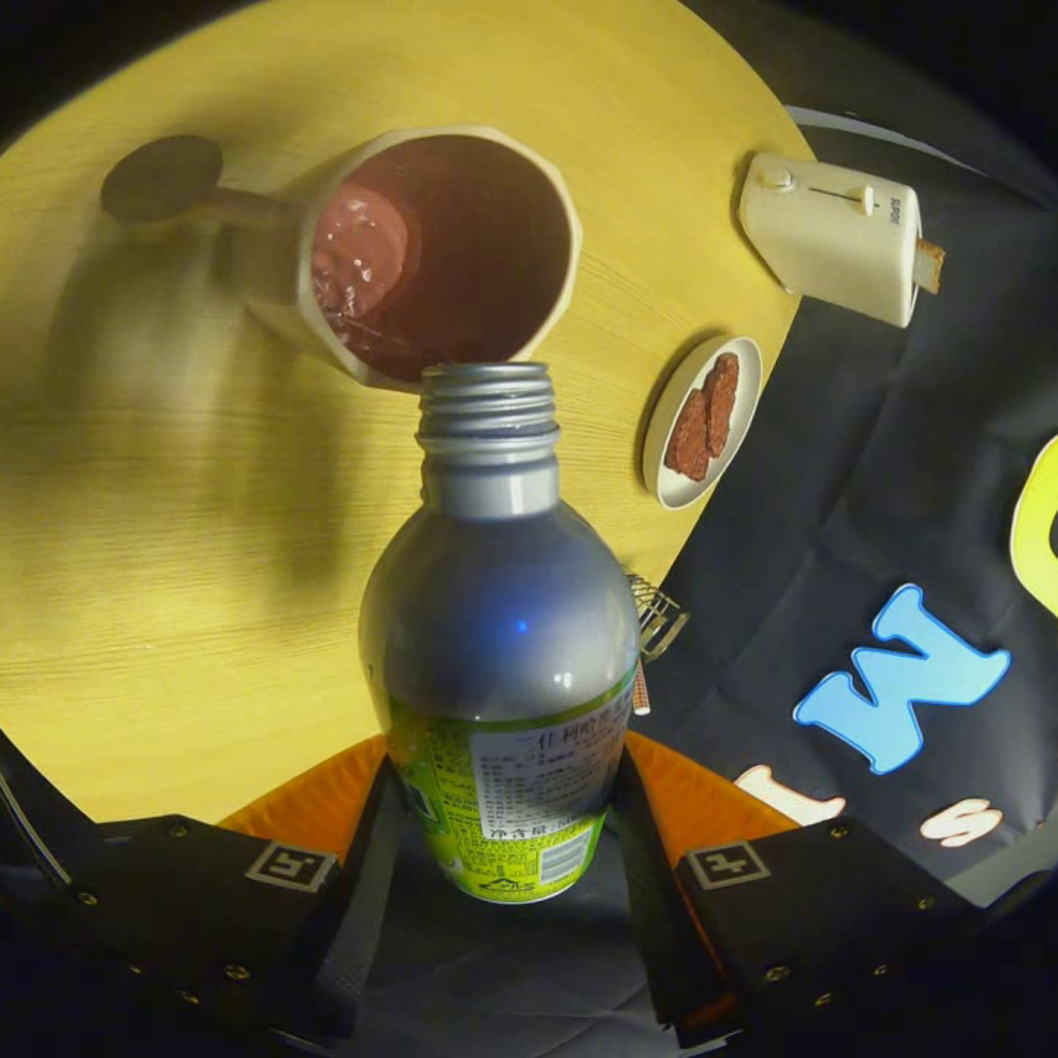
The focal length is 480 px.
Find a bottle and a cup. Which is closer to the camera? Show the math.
Bottle: at (500, 617), depth: about 8.2 cm
Cup: at (431, 250), depth: about 15.2 cm
Depths: 8.2 < 15.2
Closer: bottle
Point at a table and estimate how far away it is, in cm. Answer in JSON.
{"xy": [122, 559], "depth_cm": 17.6}
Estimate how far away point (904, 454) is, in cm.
53.5
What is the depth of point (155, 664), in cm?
21.1
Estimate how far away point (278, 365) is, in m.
0.184
